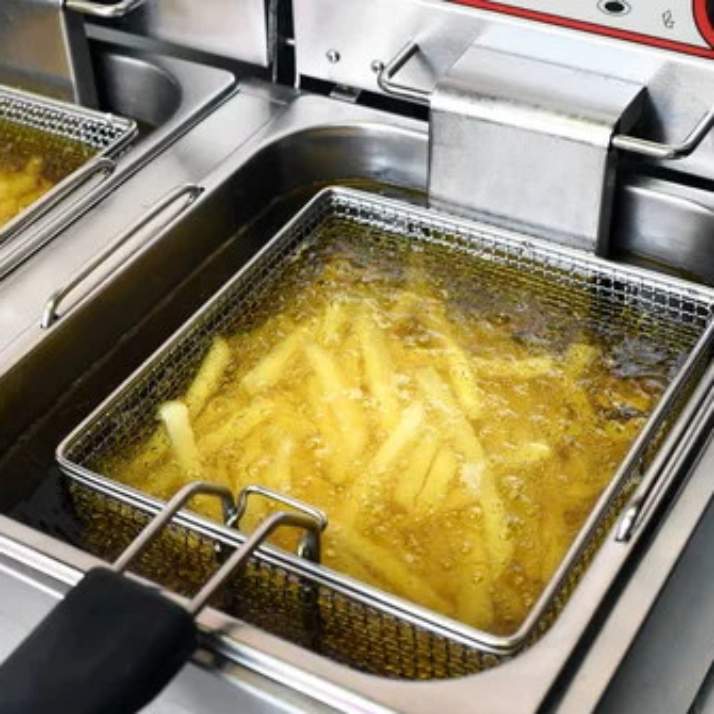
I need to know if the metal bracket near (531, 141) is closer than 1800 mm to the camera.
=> yes
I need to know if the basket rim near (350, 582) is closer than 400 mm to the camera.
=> no
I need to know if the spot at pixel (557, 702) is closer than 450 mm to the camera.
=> no
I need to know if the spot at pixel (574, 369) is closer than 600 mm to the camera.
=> no
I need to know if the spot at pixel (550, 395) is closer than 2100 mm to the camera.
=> yes
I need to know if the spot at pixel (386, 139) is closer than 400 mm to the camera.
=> no
